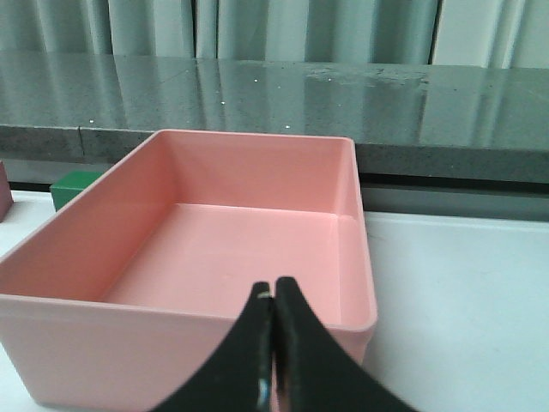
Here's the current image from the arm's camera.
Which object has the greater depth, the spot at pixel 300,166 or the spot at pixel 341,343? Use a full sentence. Of the spot at pixel 300,166 and the spot at pixel 341,343, the one farther from the camera is the spot at pixel 300,166.
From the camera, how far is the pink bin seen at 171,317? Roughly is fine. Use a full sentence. Seen from the camera, the pink bin seen at 171,317 lies at a depth of 233mm.
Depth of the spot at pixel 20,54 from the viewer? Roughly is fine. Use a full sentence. The z-distance from the camera to the spot at pixel 20,54 is 1058mm.
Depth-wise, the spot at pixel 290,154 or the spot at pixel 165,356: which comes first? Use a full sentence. In the comparison between the spot at pixel 290,154 and the spot at pixel 165,356, the closer to the camera is the spot at pixel 165,356.
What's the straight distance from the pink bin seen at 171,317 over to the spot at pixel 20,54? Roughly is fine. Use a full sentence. The segment joining the pink bin seen at 171,317 and the spot at pixel 20,54 has a length of 1086mm.
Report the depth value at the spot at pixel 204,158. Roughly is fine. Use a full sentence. The z-distance from the camera to the spot at pixel 204,158 is 526mm.
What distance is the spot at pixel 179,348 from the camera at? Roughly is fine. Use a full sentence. From the viewpoint of this photo, the spot at pixel 179,348 is 244mm away.
